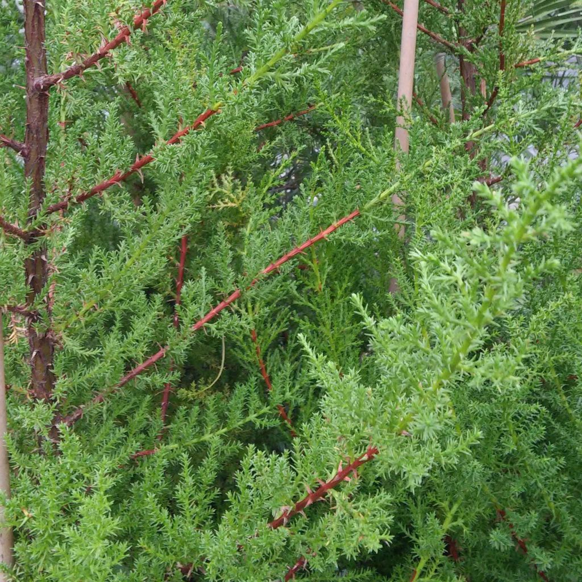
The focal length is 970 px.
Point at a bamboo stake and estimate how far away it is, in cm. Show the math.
Position in the image: (444, 86)
Opposite edges: (439, 52), (452, 123)
Span in the image = √((452 - 439)² + (123 - 52)²) = 72 px
Physical span ≈ 7.4 cm
Depth = focal length × physical span / span in the image = 970 × 7.4 / 72 = 99.7 cm
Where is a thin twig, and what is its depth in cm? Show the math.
Position in the image: (206, 319)
Opposite edges: (54, 421), (357, 210)
Span in the image = √((357 - 54)² + (421 - 210)²) = 369 px
Physical span ≈ 29.1 cm
Depth = focal length × physical span / span in the image = 970 × 29.1 / 369 = 76.5 cm
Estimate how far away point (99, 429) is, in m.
0.761
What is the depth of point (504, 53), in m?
0.833
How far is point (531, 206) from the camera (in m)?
0.525
